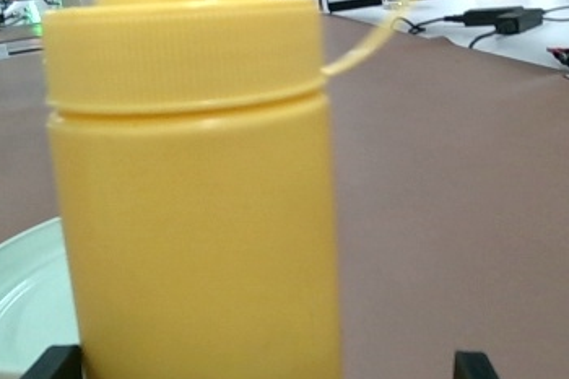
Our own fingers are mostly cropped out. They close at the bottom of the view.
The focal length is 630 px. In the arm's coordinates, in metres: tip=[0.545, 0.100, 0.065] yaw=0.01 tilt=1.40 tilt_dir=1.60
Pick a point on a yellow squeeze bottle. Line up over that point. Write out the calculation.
Yellow squeeze bottle: at (199, 233)
Where the gripper would land: (274, 365)
Error right in the image ≈ -0.003 m
Error up in the image ≈ -0.035 m (as if seen from straight overhead; perspective puts the point's pixel above the landing spot)
Image right, in the arm's axes = (cos(yaw), sin(yaw)) = (cos(0.01), sin(0.01)) = (1.000, 0.010)
Image up, in the arm's axes = (-sin(yaw), cos(yaw)) = (-0.010, 1.000)
Move = error right · image right + error up · image up = -0.003 · (1.000, 0.010) + (-0.035) · (-0.010, 1.000) = (-0.003, -0.035) m
New position = tip + move = (0.545, 0.100) + (-0.003, -0.035) = (0.542, 0.065) m
Length of the move = √((-0.003)² + (-0.035)²) = 0.035 m
Lined up before moving (within 0.02 m)? 0.035 ≥ 0.02, so no
